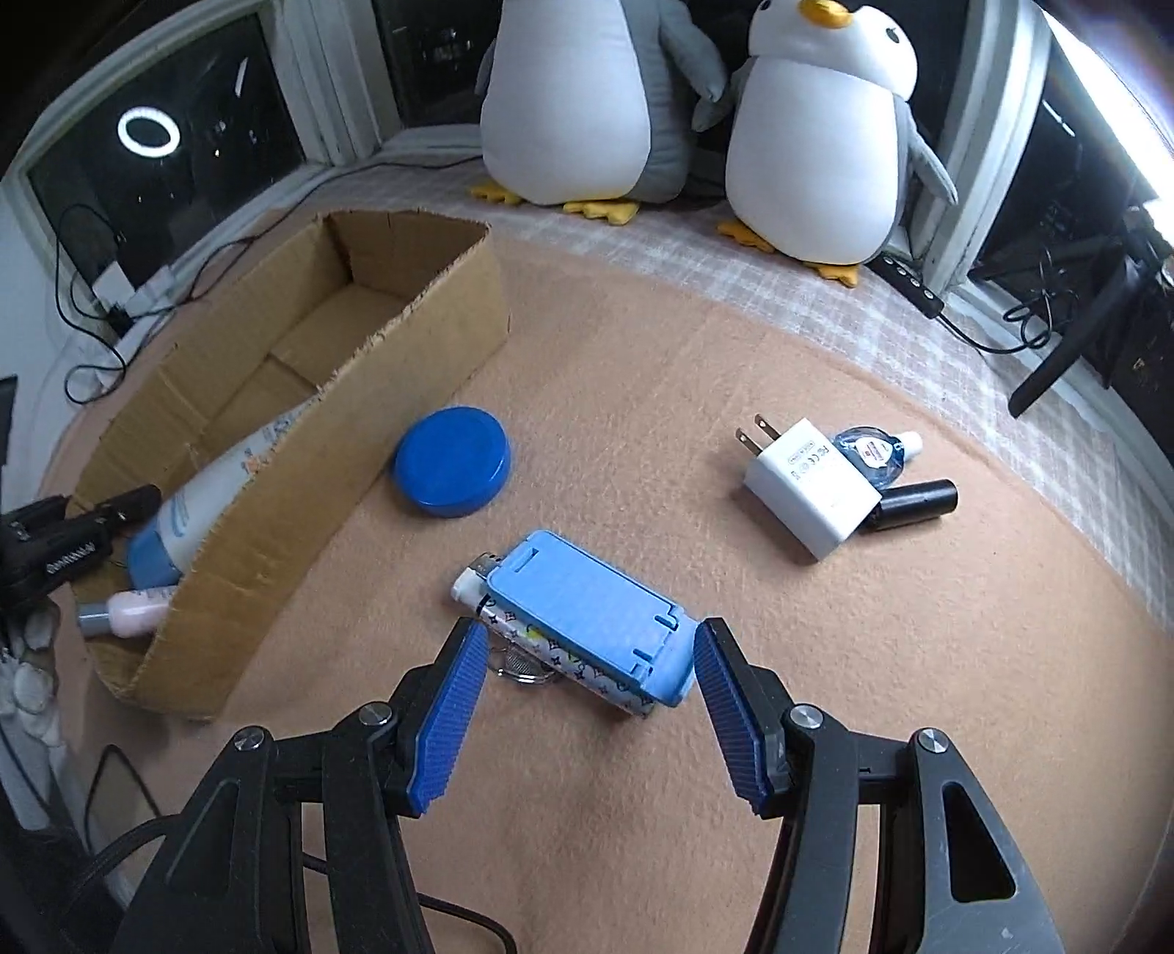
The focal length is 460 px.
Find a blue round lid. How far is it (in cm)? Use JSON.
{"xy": [451, 461], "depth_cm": 18.1}
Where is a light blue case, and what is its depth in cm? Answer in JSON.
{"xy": [587, 610], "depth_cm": 15.0}
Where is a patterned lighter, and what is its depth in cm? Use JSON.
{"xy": [477, 588], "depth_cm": 15.6}
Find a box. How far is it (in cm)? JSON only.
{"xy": [411, 346], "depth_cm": 16.0}
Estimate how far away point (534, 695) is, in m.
0.151
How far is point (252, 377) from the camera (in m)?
0.232
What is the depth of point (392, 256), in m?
0.224
